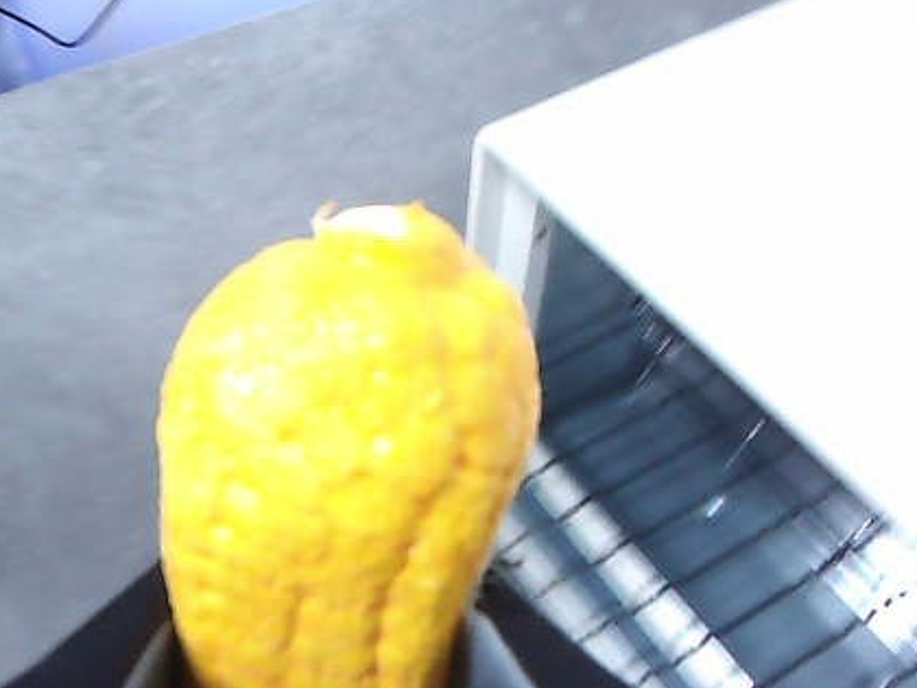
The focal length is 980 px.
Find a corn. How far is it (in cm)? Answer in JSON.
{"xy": [343, 544], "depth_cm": 9.1}
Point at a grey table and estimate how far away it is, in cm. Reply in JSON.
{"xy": [86, 195], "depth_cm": 66.8}
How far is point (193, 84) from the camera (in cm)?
74.8
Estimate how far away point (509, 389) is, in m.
0.094
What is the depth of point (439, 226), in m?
0.100
